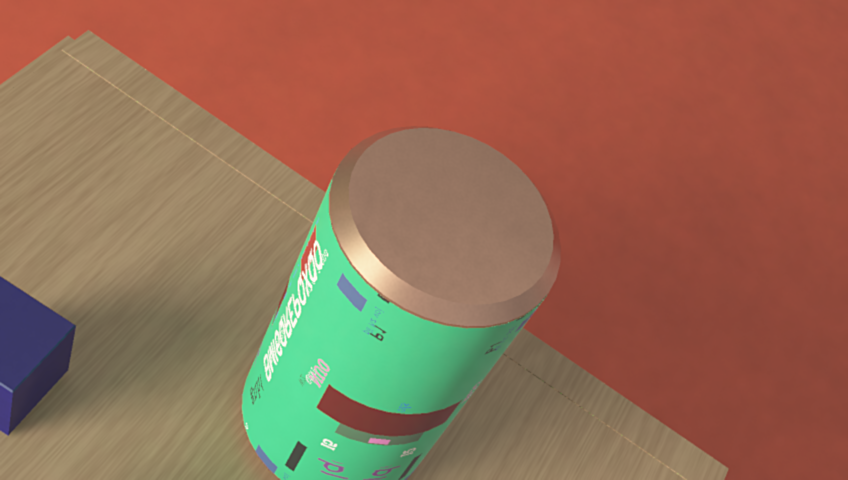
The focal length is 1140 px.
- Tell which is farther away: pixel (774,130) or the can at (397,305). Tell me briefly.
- The more distant is pixel (774,130).
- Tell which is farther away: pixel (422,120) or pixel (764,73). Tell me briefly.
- The more distant is pixel (764,73).
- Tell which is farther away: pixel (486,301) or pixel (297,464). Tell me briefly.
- The more distant is pixel (297,464).
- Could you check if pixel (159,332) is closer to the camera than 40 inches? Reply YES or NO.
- YES
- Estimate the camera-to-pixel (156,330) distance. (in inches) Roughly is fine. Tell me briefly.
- Roughly 16 inches.
